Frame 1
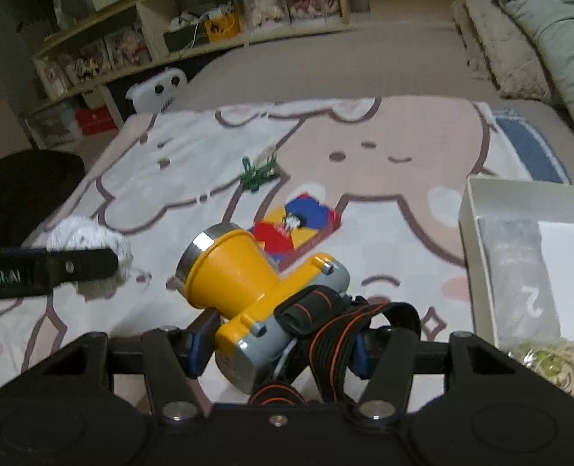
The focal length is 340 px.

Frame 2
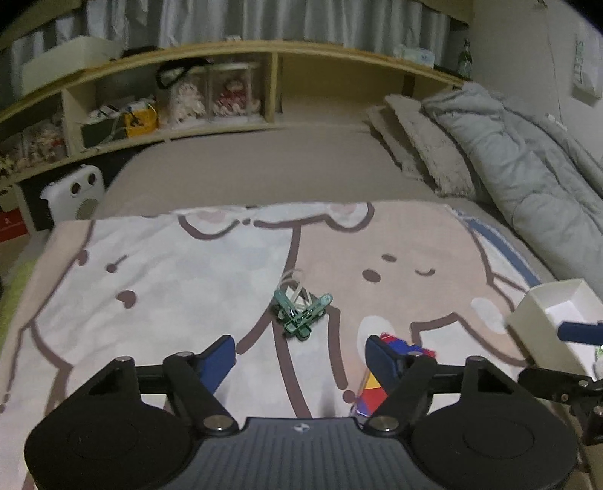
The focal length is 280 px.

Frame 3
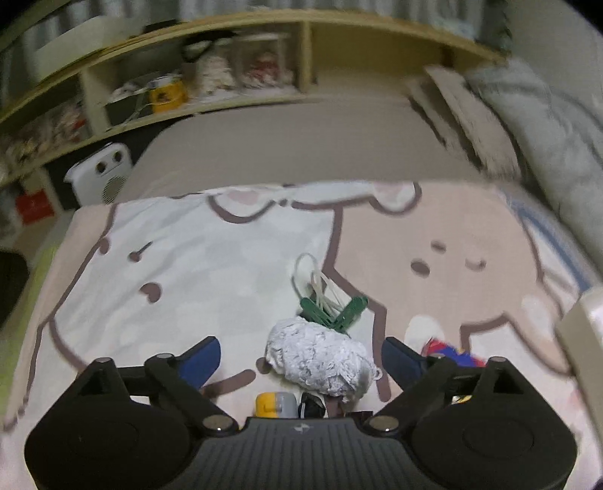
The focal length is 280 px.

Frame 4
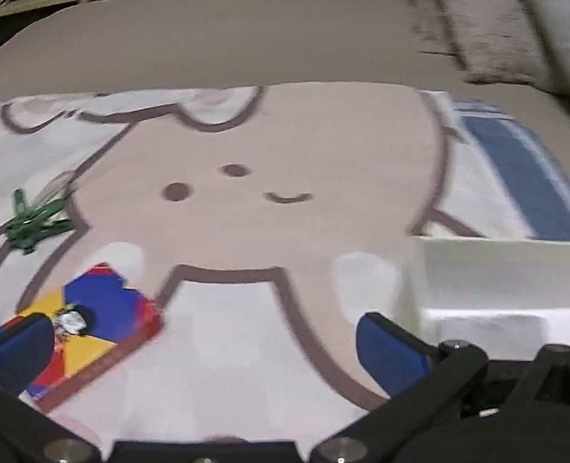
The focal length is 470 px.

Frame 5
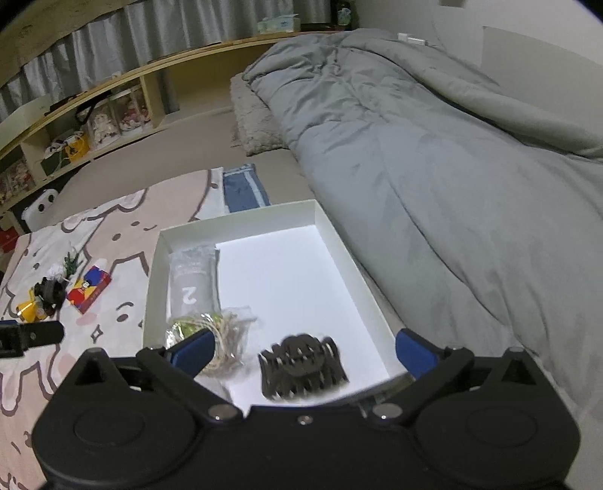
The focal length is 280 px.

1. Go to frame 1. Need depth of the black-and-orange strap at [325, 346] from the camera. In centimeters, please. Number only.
11.0
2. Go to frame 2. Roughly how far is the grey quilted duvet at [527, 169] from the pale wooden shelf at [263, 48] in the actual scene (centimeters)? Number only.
79.3
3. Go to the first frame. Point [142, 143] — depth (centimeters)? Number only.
58.0
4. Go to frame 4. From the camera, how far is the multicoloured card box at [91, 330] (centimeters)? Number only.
24.4
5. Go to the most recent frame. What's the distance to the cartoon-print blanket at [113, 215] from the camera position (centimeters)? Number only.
55.9
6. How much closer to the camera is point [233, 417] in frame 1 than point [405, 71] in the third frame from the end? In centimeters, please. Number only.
81.2
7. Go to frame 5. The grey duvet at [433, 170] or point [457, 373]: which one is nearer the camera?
point [457, 373]
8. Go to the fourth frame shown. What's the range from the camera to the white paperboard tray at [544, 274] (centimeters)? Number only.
24.8
